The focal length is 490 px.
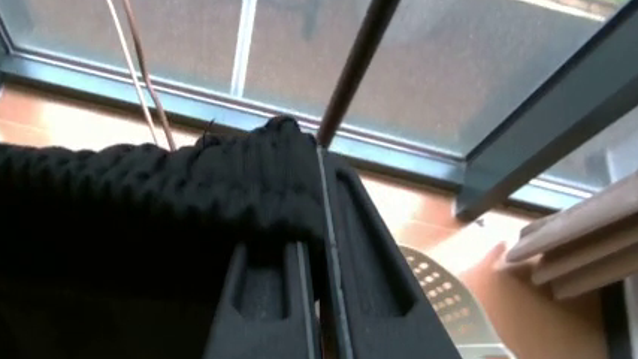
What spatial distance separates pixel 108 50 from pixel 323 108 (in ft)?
2.123

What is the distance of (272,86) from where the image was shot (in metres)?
1.385

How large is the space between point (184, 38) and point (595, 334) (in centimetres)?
144.2

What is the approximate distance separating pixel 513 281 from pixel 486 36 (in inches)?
29.48

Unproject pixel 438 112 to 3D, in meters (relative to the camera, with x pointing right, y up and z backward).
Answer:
(0.331, 0.186, -1.408)

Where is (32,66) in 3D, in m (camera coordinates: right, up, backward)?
(-0.857, 0.339, -1.373)

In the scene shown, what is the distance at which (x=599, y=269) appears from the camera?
1339 mm

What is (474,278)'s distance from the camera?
1483 millimetres

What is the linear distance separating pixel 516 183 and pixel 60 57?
53.22 inches

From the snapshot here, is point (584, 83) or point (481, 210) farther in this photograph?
point (481, 210)

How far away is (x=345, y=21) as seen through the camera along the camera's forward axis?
3.774 ft

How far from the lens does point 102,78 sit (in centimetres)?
140.8

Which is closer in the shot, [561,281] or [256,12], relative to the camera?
[256,12]

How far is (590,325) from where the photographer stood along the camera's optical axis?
1.502 metres

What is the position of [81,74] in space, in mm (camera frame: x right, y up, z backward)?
(-715, 319, -1401)

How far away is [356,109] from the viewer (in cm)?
143.6

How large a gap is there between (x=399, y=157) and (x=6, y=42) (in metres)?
1.218

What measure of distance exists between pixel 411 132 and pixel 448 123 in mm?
112

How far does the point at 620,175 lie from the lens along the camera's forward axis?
58.69 inches

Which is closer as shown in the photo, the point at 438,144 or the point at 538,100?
the point at 538,100

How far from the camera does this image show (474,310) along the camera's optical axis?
1106 mm
